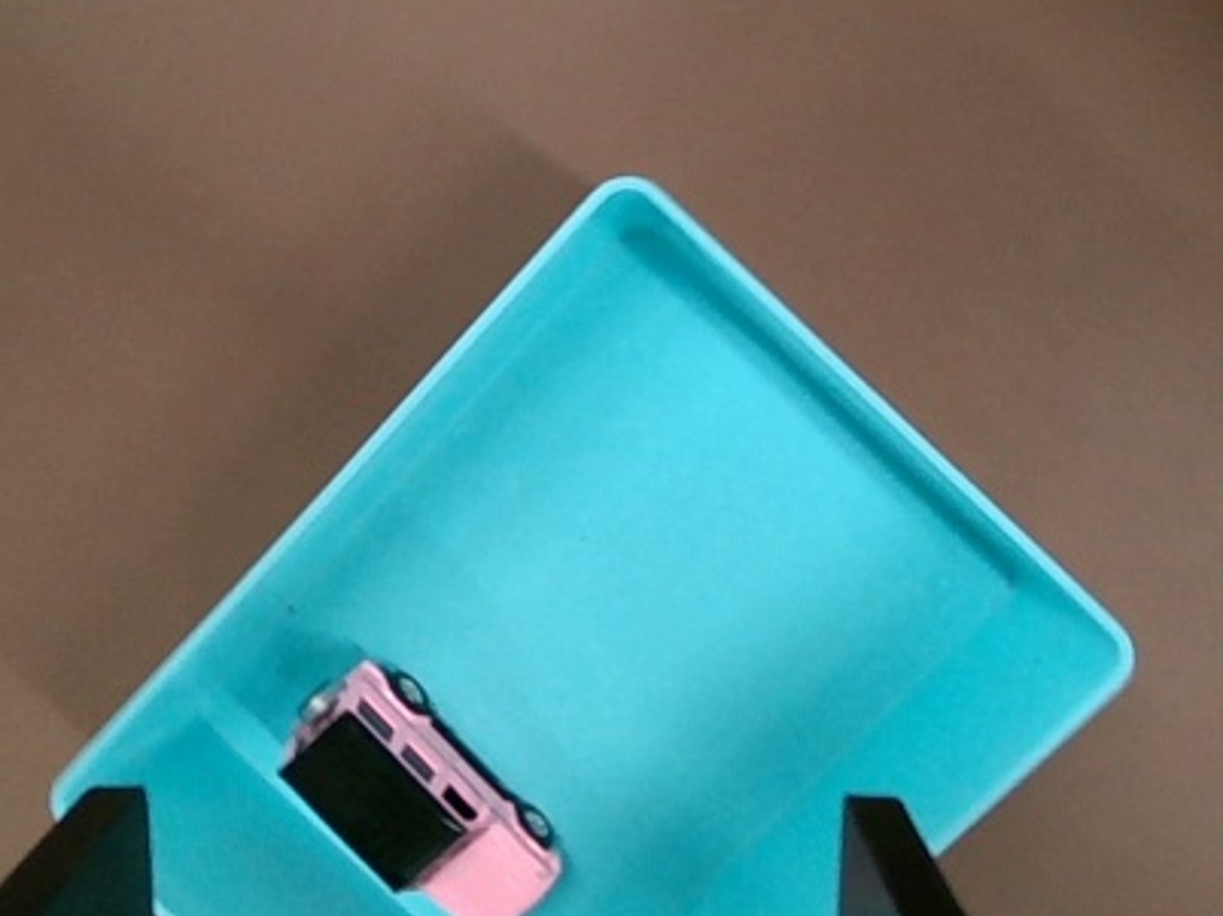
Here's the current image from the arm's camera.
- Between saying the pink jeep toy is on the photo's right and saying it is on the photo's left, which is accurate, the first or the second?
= the second
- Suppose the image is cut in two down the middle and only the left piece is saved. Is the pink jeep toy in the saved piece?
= yes
